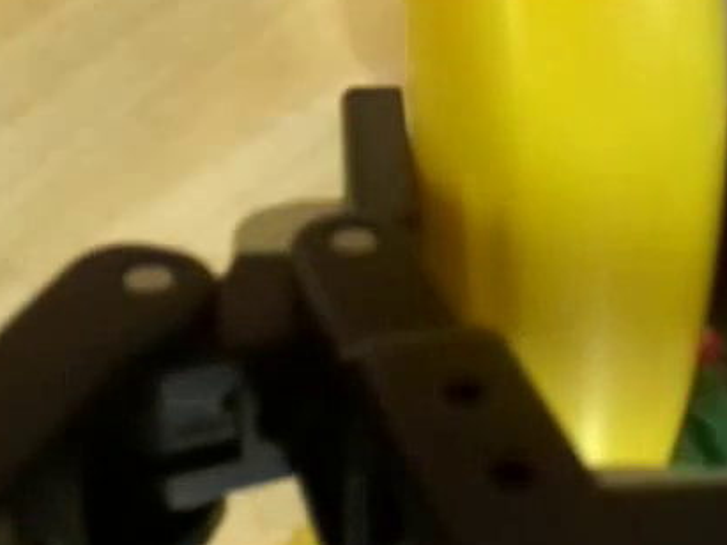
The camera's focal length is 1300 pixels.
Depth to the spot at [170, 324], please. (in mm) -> 115 mm
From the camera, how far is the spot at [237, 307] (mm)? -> 123 mm
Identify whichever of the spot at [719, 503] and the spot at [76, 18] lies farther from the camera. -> The spot at [76, 18]
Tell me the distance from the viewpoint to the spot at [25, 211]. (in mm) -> 232 mm
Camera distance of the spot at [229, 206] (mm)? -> 236 mm
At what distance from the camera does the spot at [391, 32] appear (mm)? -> 209 mm
